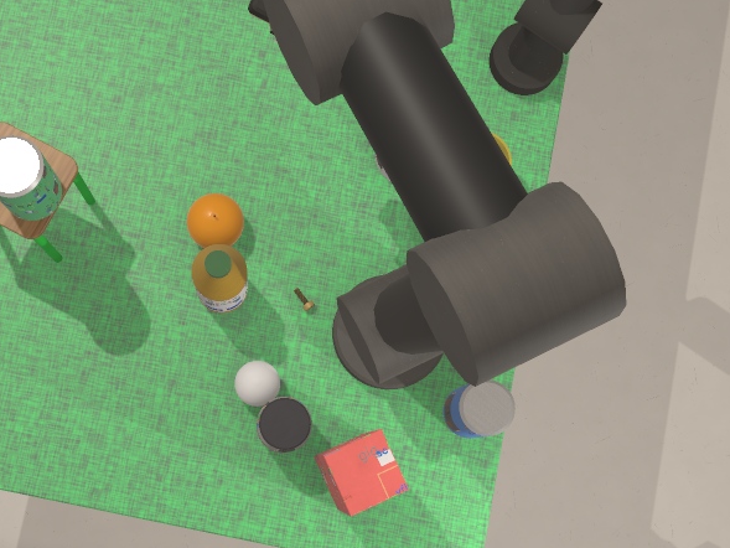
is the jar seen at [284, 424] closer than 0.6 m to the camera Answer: No.
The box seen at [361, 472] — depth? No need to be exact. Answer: About 1.2 m.
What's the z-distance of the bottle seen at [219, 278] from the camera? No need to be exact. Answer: About 1.3 m.
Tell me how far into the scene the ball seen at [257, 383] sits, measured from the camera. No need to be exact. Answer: About 1.4 m.
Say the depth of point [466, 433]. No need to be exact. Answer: About 1.4 m.
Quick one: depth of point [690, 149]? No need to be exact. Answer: About 2.4 m.
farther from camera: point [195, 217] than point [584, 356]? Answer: No.
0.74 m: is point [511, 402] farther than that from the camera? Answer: Yes.
